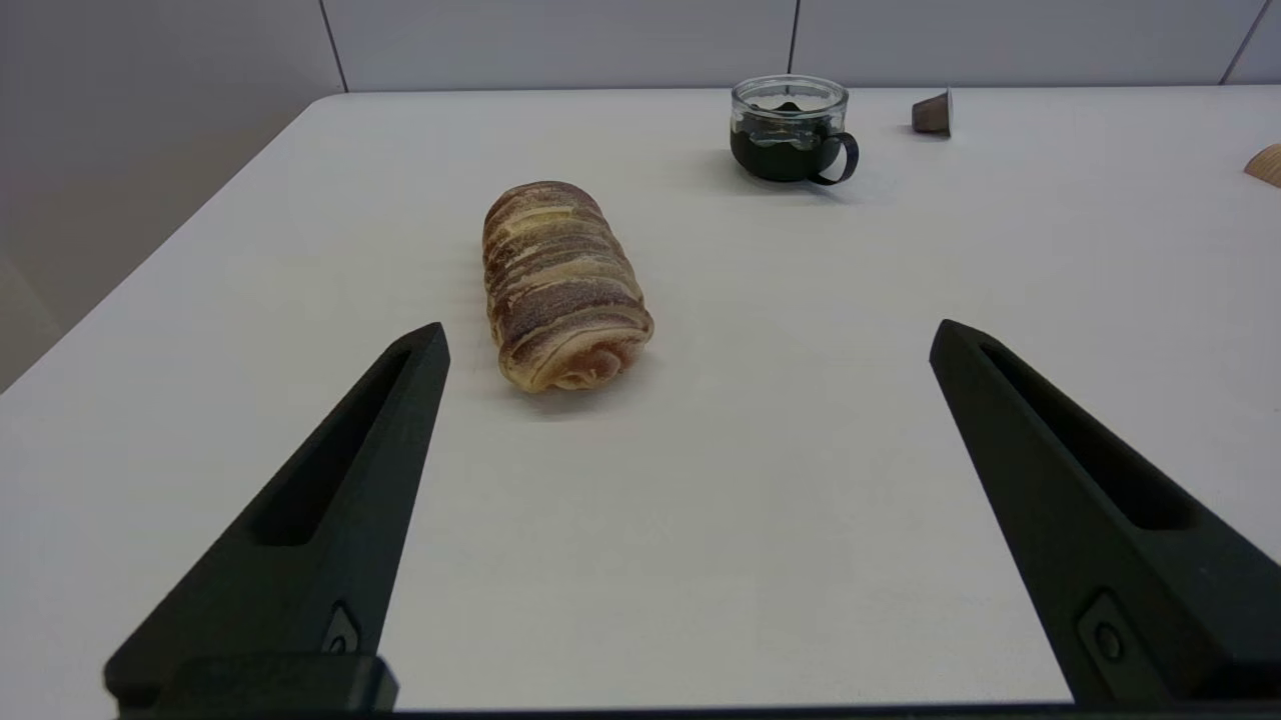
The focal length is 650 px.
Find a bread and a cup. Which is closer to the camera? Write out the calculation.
Bread: pixel (571, 323), depth ≈ 26.3 cm
Cup: pixel (789, 136), depth ≈ 41.0 cm
Depths: 26.3 < 41.0
Closer: bread
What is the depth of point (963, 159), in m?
0.47
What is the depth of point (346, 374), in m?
0.30
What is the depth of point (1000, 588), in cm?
21.4
